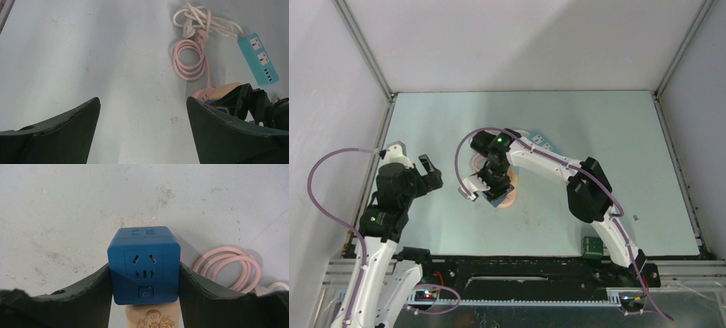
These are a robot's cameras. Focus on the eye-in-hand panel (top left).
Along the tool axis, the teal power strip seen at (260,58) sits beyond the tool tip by 24.0 cm.
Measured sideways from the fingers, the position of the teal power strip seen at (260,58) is 33.9 cm right.
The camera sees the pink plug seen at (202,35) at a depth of 38.1 cm.
